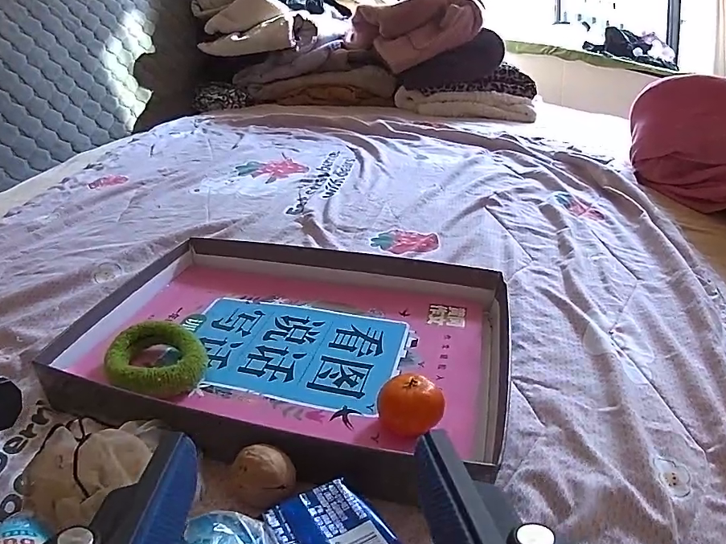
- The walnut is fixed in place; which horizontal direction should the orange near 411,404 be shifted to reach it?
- Left.
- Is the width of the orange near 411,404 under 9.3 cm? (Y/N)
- Y.
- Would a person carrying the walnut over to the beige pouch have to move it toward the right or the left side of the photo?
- Left.
